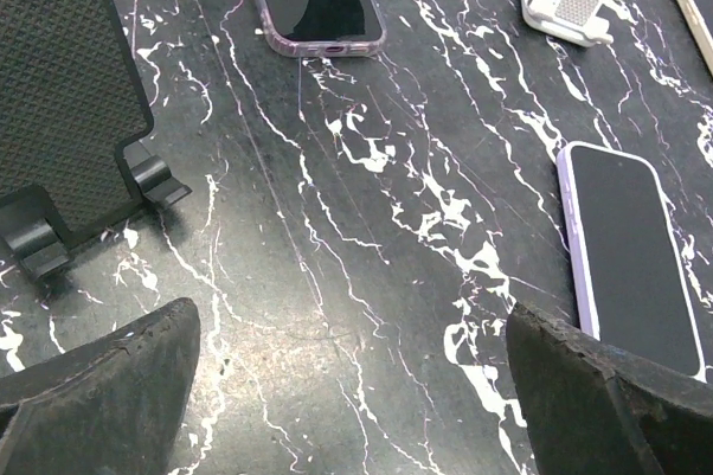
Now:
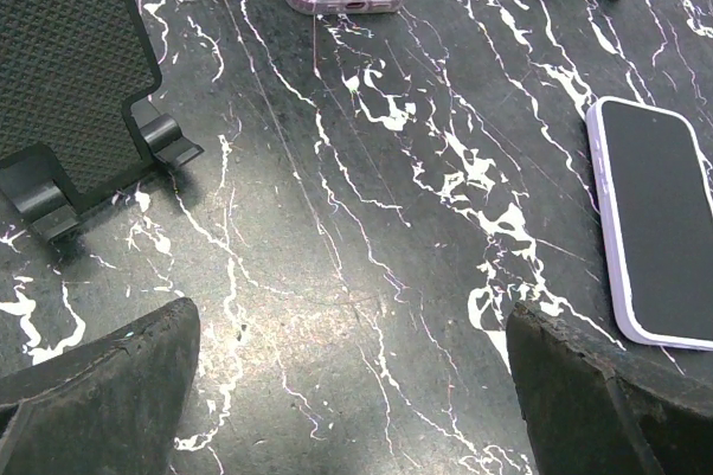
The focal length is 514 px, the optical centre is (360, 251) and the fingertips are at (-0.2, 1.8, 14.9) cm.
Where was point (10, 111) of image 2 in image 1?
[8, 155]
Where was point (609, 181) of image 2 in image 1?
[578, 222]
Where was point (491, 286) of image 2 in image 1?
[466, 321]
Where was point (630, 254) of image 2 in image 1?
[598, 290]
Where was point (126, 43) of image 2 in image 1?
[121, 91]
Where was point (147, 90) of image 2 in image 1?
[139, 134]
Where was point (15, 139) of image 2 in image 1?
[12, 180]
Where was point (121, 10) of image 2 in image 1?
[118, 61]
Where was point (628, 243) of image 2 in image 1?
[596, 280]
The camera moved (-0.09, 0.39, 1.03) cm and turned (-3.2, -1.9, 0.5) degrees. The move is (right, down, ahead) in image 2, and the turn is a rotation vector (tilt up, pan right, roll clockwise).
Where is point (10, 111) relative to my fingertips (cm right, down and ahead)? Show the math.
Match in image 1: (8, 155)
Lens distortion: small
With the camera's turn undone = (8, 155) rotated by (3.2, 1.9, -0.5) degrees = (28, 130)
Shift in y = 130 - 111 = 19 px
Pixels from centre = 130 - 251 = -121 px
Depth = (focal length * move down - pixels from centre * move ahead) / shift = (514 * 0.39 - (-121) * 1.03) / 19 = (200.46 - (-124.63)) / 19 = 325.09 / 19 = 17.1 cm
Right of the camera ≈ -11.8 cm
Down from the camera ≈ -4.7 cm
Offset = (right, down, depth) - fingertips = (-11.8, -4.7, 17.1) - (-0.2, 1.8, 14.9) = (-11.6, -6.5, 2.2) cm
Would closing now pinch that exact spot? no
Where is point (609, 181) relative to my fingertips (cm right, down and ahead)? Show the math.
Match in image 1: (578, 222)
Lens distortion: small
With the camera's turn undone = (578, 222) rotated by (3.2, 1.9, -0.5) degrees = (599, 190)
Shift in x = 599 - 609 = -10 px
Pixels from centre = 599 - 360 = 239 px
Depth = (focal length * move right - pixels from centre * move ahead) / shift = (514 * (-0.09) - 239 * 1.03) / (-10) = (-46.26 - 246.17) / (-10) = -292.43 / (-10) = 29.2 cm
Right of the camera ≈ 14.3 cm
Down from the camera ≈ -4.0 cm
Offset = (right, down, depth) - fingertips = (14.3, -4.0, 29.2) - (-0.2, 1.8, 14.9) = (14.5, -5.8, 14.3) cm
Would closing now pinch that exact spot? no
